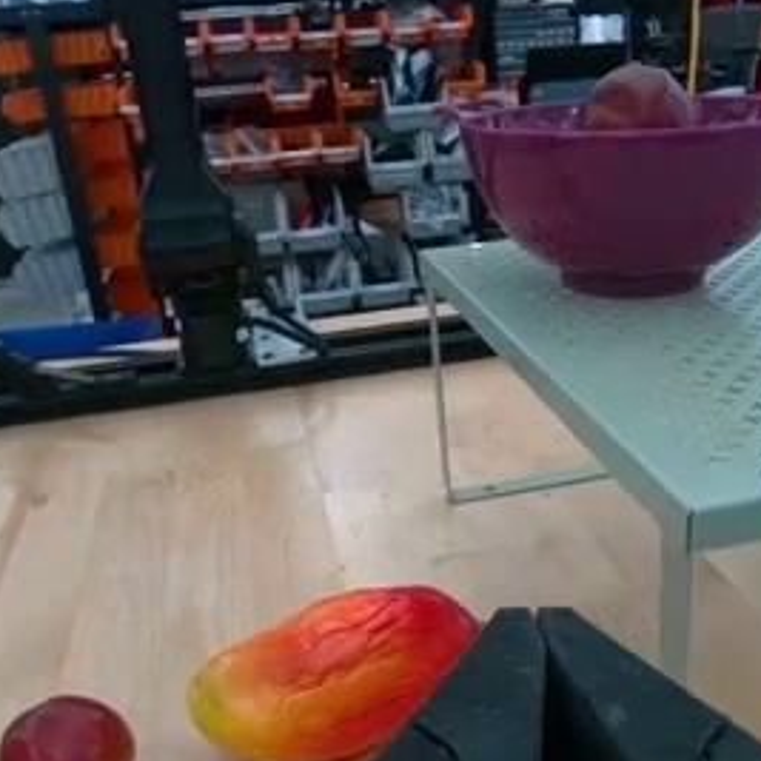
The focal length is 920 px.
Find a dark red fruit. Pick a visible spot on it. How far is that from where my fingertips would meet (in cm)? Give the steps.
Where the fingertips would meet: pixel (530, 639), depth: about 10.9 cm
Dark red fruit: pixel (637, 92), depth: about 36.5 cm
Ahead = object depth - fingertip depth = 36.5 - 10.9 = 25.6 cm
Right of the fingertips: about 6.8 cm
Down from the fingertips: about -17.4 cm
Straight-line distance = sqrt(ahead^2 + right^2 + down^2) = sqrt(25.6^2 + 6.8^2 + (-17.4)^2) = 31.7 cm
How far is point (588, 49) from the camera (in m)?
2.282
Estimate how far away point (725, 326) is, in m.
0.354
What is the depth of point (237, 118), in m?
2.322
